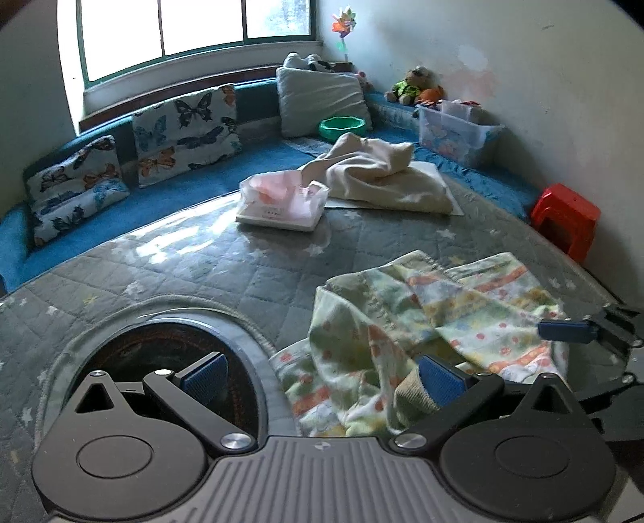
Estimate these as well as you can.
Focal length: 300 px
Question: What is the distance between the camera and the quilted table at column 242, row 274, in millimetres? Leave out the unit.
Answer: 354

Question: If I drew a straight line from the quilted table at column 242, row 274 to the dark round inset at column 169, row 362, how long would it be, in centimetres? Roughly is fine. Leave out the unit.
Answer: 14

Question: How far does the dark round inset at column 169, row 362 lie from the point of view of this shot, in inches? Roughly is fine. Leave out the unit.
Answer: 11

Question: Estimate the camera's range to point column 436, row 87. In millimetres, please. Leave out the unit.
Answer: 1478

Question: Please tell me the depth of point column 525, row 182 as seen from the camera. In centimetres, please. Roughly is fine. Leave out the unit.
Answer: 125

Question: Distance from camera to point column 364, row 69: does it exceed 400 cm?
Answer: Nope.

